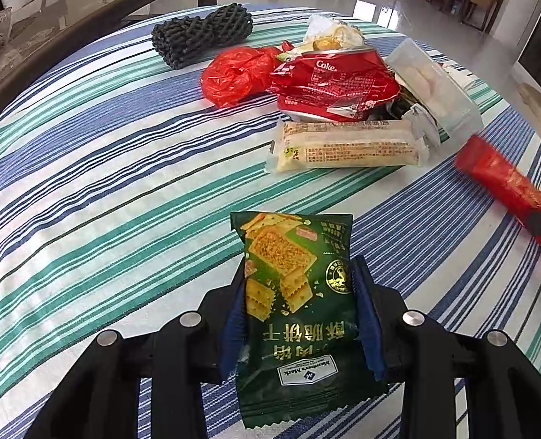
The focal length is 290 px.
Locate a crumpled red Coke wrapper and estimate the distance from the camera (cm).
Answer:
(336, 87), 16.6 cm

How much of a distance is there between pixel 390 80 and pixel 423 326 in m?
0.162

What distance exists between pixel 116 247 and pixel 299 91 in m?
0.147

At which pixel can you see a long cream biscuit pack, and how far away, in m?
(345, 150), 0.159 m

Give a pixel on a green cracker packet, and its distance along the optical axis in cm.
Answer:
(297,314), 9.8 cm

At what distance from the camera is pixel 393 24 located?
177.9cm

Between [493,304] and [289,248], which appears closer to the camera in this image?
[289,248]

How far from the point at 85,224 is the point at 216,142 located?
0.100m

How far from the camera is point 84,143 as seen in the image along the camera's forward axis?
0.586 feet

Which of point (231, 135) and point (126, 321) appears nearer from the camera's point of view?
point (126, 321)

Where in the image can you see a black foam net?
[202,33]

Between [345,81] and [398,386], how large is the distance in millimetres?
174

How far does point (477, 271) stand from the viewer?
0.460 ft

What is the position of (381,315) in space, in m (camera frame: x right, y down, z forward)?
(0.032, 0.029, 0.078)

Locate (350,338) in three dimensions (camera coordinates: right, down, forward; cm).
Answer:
(2.7, 4.3, 9.4)

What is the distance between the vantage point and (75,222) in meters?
0.144

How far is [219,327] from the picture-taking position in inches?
3.05

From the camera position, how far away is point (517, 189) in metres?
0.148

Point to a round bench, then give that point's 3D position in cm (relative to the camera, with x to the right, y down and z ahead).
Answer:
(84,182), at (-12.3, -2.1, 16.0)

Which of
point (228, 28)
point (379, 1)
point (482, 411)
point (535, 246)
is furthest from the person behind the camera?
point (379, 1)

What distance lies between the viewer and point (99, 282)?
128mm

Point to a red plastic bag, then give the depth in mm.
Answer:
(235, 75), 191 mm

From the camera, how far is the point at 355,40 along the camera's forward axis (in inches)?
7.48
